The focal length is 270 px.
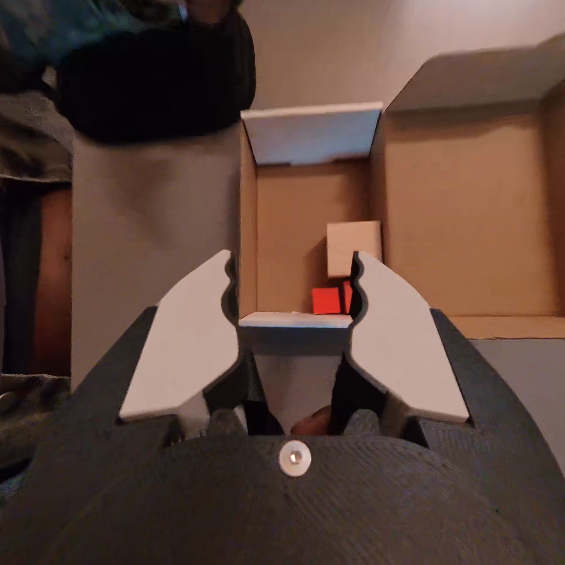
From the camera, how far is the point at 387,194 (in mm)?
181

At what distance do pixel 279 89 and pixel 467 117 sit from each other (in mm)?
166

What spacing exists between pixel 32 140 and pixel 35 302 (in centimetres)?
16.9

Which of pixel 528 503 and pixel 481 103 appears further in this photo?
pixel 481 103

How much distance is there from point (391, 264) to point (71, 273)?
0.934 ft

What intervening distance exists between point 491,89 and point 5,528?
0.27 m

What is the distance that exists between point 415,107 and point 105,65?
0.903 ft

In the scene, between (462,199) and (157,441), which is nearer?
(157,441)

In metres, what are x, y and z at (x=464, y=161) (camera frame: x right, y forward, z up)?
(0.124, 0.174, 0.082)

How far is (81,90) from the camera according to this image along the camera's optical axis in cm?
25.2

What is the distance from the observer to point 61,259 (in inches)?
10.85

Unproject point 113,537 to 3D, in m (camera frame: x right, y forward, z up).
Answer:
(-0.025, 0.044, -0.038)

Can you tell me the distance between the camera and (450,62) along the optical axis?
0.458 feet

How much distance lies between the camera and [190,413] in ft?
0.21

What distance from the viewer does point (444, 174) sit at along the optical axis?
0.576 ft

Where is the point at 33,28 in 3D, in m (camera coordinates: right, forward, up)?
(-0.218, 0.242, 0.226)

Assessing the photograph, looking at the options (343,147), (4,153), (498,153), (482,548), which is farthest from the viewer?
(4,153)

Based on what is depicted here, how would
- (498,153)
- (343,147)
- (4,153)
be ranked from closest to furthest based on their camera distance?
1. (498,153)
2. (343,147)
3. (4,153)

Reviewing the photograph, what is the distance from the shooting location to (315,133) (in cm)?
20.6

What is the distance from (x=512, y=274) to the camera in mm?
166

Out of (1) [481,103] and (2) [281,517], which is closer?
(2) [281,517]

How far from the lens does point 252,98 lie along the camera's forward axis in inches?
9.89

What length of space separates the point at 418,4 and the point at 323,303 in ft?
0.96
